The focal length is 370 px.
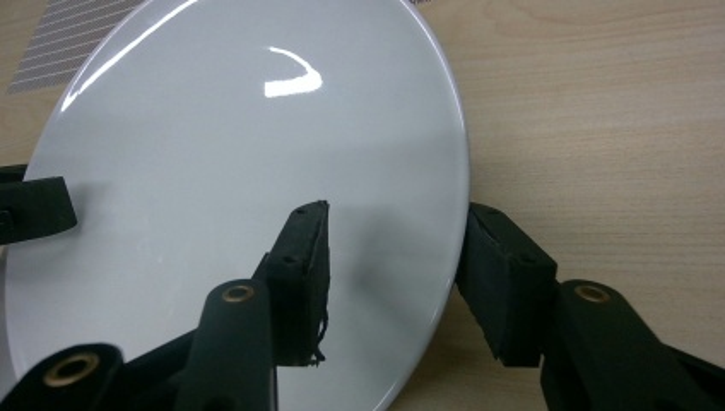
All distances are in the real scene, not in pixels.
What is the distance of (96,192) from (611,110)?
0.221 meters

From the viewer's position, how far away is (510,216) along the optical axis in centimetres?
13.8

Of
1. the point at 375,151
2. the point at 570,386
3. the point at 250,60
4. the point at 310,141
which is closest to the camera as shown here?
the point at 570,386

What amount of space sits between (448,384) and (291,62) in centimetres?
13.1

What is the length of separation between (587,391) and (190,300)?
13.4 cm

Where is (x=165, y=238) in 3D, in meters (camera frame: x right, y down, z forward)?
(-0.086, 0.015, 0.162)

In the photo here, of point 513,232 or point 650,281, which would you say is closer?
point 513,232

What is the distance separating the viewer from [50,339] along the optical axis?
150mm

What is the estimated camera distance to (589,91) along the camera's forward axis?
0.142 m

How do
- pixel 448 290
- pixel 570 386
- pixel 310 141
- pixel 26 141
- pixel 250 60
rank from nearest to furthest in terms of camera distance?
pixel 570 386 < pixel 448 290 < pixel 310 141 < pixel 250 60 < pixel 26 141

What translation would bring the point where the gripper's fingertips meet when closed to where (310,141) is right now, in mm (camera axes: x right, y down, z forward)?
(-27, -29, 21)

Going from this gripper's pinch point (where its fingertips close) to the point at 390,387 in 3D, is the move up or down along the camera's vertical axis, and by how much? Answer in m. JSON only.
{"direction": "down", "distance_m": 0.035}

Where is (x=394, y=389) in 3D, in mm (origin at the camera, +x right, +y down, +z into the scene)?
(7, 42, 83)

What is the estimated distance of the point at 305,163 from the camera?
0.437 ft

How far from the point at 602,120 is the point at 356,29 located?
0.315 feet

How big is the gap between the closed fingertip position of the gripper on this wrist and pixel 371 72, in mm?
47

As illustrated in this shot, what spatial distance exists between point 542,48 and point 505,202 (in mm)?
70

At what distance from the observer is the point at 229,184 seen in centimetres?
15.6

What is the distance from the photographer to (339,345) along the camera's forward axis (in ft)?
0.308

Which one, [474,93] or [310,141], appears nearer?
[310,141]

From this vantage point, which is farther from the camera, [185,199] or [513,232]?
[185,199]

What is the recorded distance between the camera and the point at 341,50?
125mm

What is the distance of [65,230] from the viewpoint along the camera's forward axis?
0.528 feet

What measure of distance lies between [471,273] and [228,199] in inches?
4.24

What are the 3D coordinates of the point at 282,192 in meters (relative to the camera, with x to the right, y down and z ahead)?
(-0.030, -0.005, 0.139)

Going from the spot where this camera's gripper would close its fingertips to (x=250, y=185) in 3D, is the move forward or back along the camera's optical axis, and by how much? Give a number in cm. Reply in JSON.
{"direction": "forward", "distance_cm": 3.8}

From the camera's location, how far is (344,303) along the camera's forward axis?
0.318 feet
